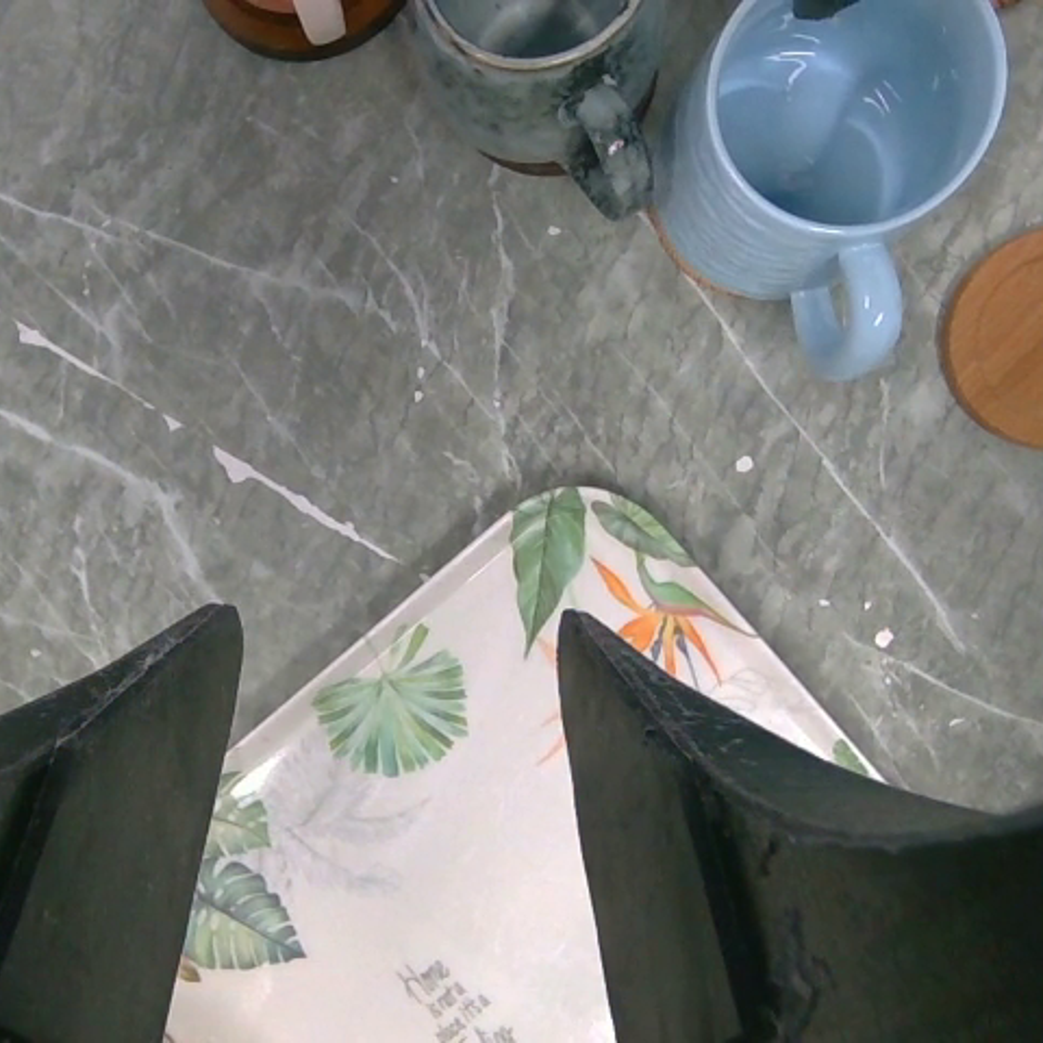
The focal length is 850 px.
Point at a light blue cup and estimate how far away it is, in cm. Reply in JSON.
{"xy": [820, 135], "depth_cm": 33.0}
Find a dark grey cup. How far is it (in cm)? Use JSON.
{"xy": [542, 81], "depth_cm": 28.6}
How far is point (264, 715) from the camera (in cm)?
40.0
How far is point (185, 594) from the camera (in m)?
0.403
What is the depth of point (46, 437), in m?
0.409
